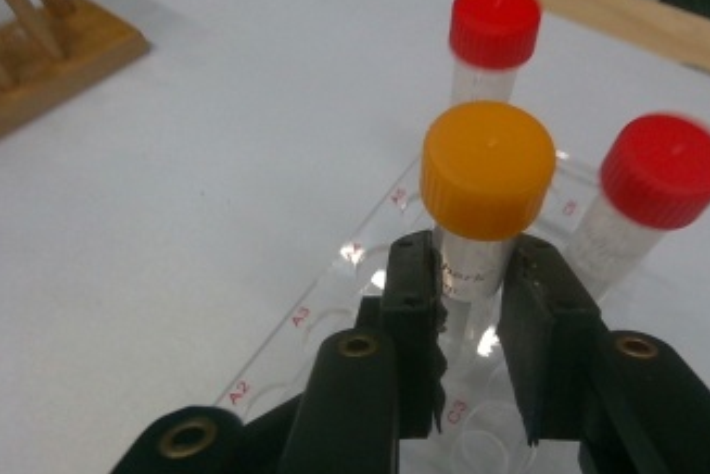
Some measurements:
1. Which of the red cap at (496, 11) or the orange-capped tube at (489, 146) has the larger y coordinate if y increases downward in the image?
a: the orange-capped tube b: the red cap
a: the orange-capped tube
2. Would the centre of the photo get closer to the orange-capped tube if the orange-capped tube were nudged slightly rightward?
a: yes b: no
b: no
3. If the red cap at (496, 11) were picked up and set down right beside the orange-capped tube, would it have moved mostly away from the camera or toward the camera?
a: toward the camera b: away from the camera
a: toward the camera
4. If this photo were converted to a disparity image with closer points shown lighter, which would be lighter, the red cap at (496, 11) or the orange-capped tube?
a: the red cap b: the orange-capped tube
b: the orange-capped tube
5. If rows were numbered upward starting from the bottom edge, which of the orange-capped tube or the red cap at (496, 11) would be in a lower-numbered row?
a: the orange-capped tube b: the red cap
a: the orange-capped tube
